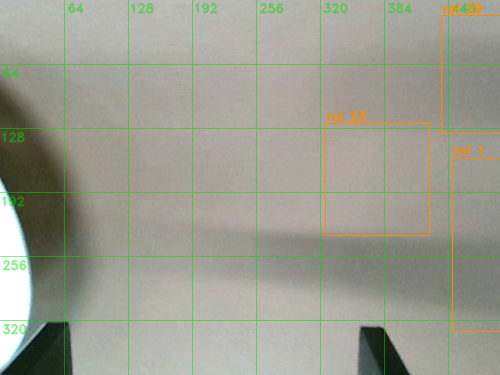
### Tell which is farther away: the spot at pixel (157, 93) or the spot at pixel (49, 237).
the spot at pixel (49, 237)

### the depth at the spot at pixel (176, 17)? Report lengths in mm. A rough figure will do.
212 millimetres

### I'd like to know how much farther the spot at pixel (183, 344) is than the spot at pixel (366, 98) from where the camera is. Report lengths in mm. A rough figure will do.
88 millimetres

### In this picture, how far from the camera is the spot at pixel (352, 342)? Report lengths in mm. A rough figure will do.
256 millimetres

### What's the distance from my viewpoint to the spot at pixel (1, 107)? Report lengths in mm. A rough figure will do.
258 millimetres

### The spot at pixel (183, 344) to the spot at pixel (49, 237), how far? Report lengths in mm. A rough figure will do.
100 millimetres

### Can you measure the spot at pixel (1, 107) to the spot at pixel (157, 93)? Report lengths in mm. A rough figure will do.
93 millimetres

